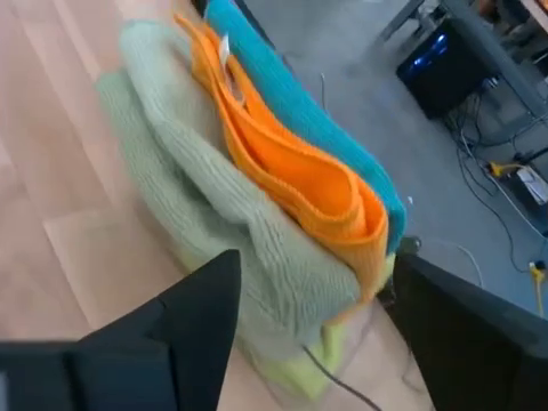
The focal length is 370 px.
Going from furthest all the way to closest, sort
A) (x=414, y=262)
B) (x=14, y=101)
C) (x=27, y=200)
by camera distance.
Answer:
(x=14, y=101)
(x=27, y=200)
(x=414, y=262)

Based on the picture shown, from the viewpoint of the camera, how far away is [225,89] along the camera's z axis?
16.5cm

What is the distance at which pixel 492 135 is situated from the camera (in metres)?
2.792

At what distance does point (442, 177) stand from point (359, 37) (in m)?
1.217

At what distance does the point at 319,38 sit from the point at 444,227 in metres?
1.428

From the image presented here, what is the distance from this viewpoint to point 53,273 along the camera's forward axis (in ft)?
0.802

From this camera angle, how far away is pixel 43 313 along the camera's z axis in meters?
0.231

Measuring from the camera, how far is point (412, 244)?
0.399m

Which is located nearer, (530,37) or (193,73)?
(193,73)

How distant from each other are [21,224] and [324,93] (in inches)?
80.48

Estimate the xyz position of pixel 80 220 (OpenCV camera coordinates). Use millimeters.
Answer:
(-138, 11, 269)

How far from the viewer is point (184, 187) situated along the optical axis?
17.5 centimetres

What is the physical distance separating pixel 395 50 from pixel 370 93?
842 millimetres

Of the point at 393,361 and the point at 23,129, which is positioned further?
the point at 393,361

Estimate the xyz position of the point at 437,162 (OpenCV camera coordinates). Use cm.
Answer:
(107.9, -28.2, 242.6)

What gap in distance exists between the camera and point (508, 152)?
290.2cm

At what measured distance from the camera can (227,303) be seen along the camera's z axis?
9.7cm

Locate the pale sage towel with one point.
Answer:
(203, 195)
